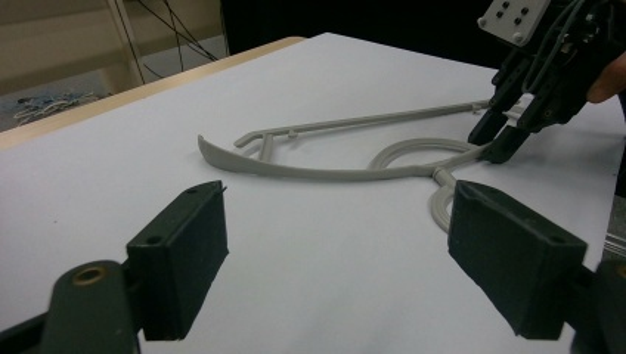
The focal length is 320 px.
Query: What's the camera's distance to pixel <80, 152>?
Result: 33.0 cm
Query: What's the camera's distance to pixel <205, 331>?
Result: 18.5 cm
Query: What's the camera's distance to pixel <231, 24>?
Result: 139.2 cm
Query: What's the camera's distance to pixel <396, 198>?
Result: 27.4 cm
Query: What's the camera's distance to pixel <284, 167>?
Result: 28.7 cm
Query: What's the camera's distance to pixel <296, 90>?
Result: 44.3 cm
